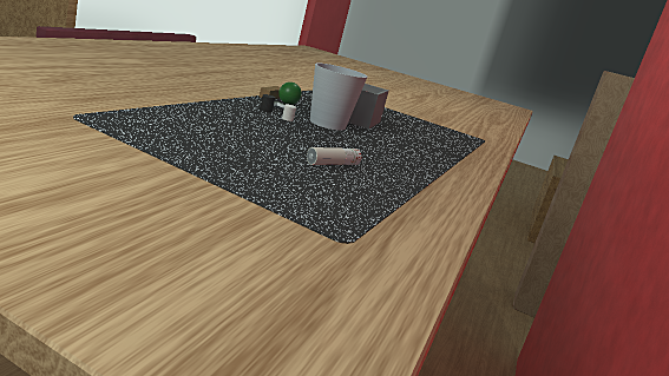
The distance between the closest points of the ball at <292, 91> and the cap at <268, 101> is 61 millimetres.
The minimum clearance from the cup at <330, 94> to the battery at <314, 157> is 147 millimetres.
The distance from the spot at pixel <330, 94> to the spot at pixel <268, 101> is 100 millimetres.
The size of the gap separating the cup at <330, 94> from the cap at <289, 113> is 30 millimetres.
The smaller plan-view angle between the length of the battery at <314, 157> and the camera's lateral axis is 36 degrees.
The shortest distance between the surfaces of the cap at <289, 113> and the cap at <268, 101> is 24 millimetres.
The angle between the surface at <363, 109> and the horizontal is 90 degrees.
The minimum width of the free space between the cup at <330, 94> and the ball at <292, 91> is 52 millimetres.
